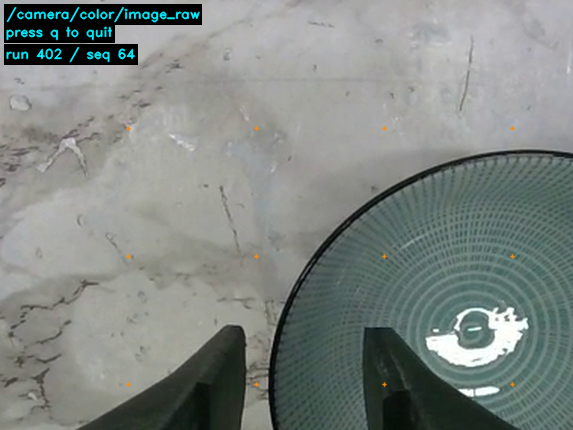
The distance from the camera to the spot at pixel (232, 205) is 190 mm.
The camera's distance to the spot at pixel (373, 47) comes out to 178 mm.
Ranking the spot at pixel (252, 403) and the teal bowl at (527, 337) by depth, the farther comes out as the spot at pixel (252, 403).
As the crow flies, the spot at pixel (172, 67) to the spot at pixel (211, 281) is 67 mm.
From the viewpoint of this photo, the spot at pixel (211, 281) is 195 mm away.
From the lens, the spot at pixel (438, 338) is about 176 mm away.
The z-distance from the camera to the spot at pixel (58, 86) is 189 mm.
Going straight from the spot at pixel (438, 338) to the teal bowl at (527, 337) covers 27 mm.
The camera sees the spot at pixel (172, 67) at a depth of 185 mm.
